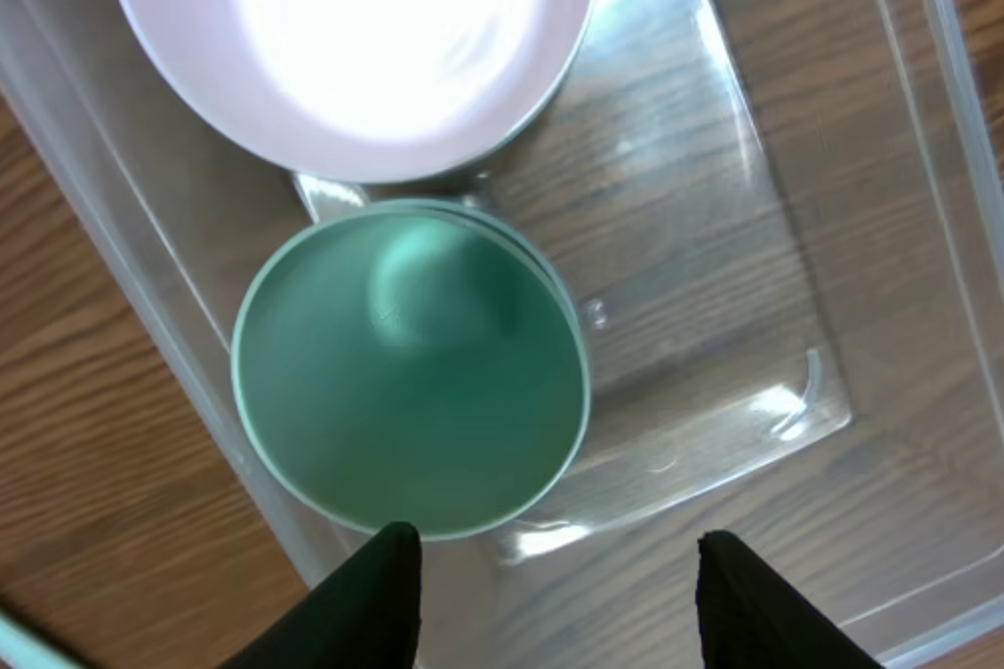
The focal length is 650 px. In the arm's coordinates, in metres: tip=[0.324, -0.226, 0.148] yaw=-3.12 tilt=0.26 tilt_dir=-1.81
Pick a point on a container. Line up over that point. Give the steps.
Container: pixel (746, 182)
Where the gripper would land: (534, 330)
Error right in the picture ≈ 0.078 m
Error up in the picture ≈ 0.056 m
Picture right, in the arm's axes = (cos(yaw), sin(yaw)) = (cos(-3.12), sin(-3.12)) = (-1.000, -0.022)
Picture up, in the arm's axes = (-sin(yaw), cos(yaw)) = (0.022, -1.000)
Move = error right × picture right + error up × picture up = 0.078 × (-1.000, -0.022) + 0.056 × (0.022, -1.000) = (-0.077, -0.058) m
New position = tip + move = (0.324, -0.226) + (-0.077, -0.058) = (0.247, -0.284) m
Length of the move = √((-0.077)² + (-0.058)²) = 0.096 m
Lined up to begin with (within 0.02 m)? 0.096 ≥ 0.02, so no
